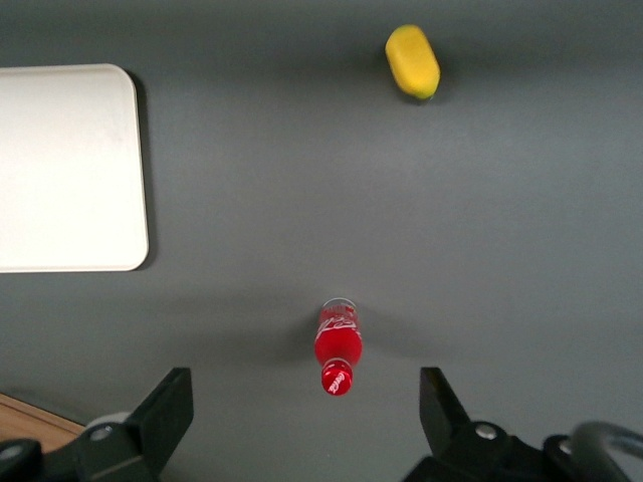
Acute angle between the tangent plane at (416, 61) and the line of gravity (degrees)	85 deg
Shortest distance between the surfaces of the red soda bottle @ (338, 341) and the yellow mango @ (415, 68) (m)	0.261 meters
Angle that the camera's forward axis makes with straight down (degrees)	8 deg
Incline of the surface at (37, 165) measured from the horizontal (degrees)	0 deg
